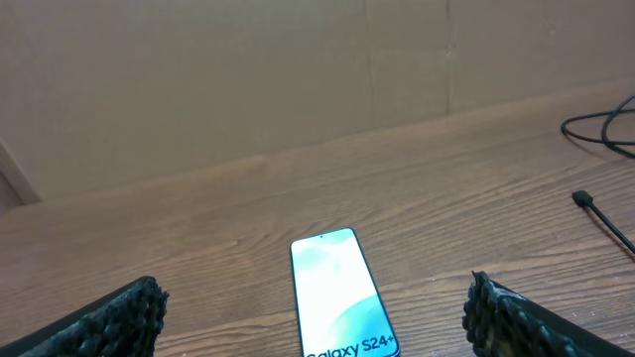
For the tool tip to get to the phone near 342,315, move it 21 millimeters to the right, 152 millimeters down and 123 millimeters forward.
